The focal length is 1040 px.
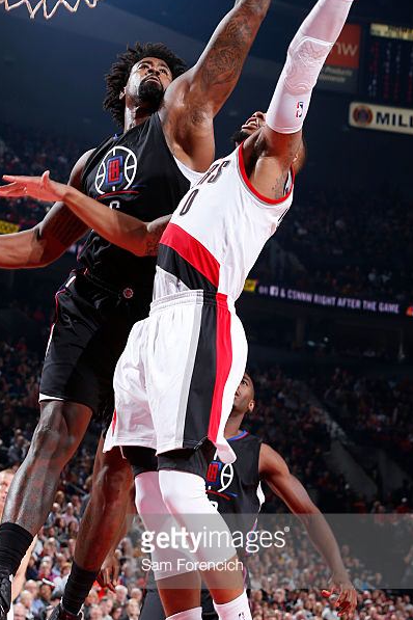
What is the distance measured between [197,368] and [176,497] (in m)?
0.47

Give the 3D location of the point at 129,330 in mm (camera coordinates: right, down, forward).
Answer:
(-324, 88, 4383)

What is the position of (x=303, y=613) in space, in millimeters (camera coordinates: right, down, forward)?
(1465, 4569, 15527)

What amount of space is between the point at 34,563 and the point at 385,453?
584 inches

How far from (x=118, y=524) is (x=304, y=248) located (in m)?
25.2

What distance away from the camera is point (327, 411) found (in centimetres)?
2757

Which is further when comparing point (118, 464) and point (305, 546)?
point (305, 546)

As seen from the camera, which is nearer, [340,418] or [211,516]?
[211,516]

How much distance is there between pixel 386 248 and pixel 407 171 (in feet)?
13.1

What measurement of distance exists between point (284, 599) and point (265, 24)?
1665 cm

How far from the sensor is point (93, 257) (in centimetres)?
444

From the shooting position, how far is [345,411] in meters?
27.6

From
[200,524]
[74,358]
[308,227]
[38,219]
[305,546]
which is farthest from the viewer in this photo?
[308,227]

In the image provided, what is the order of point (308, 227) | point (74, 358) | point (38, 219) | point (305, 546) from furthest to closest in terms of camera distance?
point (308, 227), point (38, 219), point (305, 546), point (74, 358)

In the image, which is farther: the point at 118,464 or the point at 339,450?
the point at 339,450

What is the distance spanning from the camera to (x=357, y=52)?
26501 millimetres

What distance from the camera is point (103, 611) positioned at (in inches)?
496

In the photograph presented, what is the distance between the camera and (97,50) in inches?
1107

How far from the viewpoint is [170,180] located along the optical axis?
4.34m

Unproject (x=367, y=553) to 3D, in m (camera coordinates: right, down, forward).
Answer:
(3.42, 5.14, 21.86)

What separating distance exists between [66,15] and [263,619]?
16.9 m

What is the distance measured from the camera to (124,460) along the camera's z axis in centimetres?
444

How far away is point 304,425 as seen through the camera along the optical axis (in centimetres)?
2592
